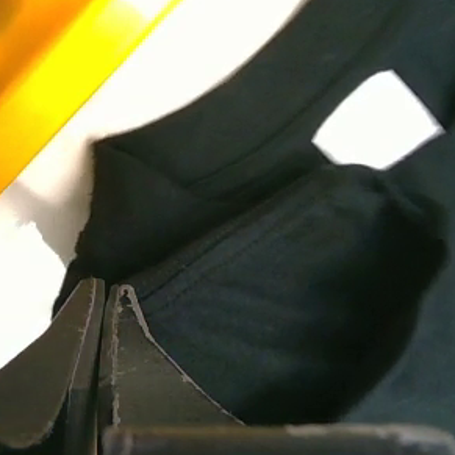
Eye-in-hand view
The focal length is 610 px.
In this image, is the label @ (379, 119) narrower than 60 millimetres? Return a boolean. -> true
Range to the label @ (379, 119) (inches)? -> ~7.4 inches
